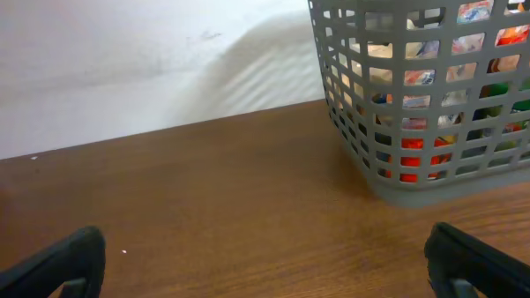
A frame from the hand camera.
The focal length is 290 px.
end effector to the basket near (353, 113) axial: 23.0cm.
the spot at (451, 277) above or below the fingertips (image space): Below.
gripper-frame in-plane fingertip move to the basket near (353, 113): 7.9cm right / 4.2cm down.
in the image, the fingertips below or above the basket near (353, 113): Below.
